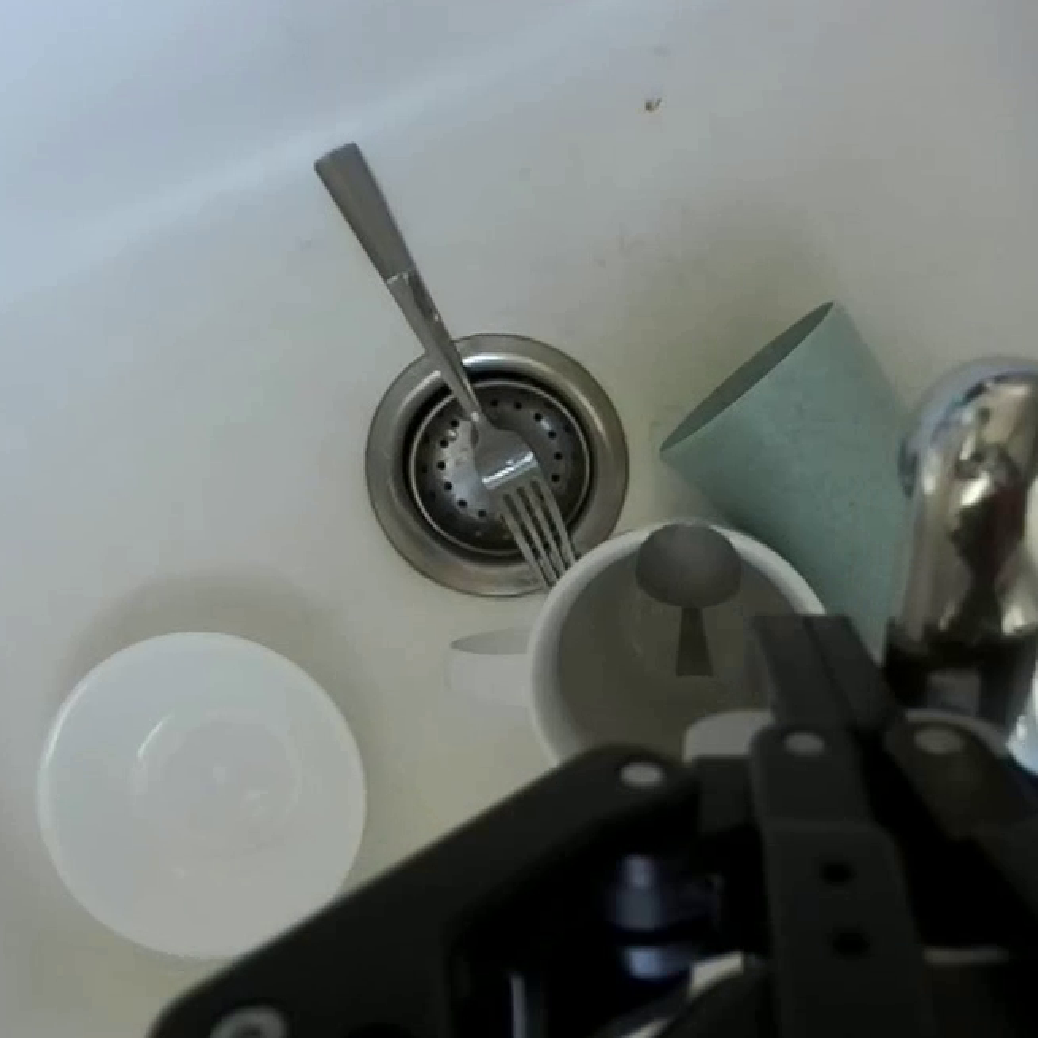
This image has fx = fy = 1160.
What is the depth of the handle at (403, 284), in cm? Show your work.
True size ≈ 12.6 cm
Opposite edges: (333, 151), (476, 421)
Size in the image = sqrt((476 - 333)^2 + (421 - 151)^2) = 306 px
Distance = focal length * true size / size in the image = 1160 * 12.6 / 306 = 47.8 cm
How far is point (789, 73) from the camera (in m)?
0.474
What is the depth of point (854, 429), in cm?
42.0
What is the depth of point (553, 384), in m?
0.504
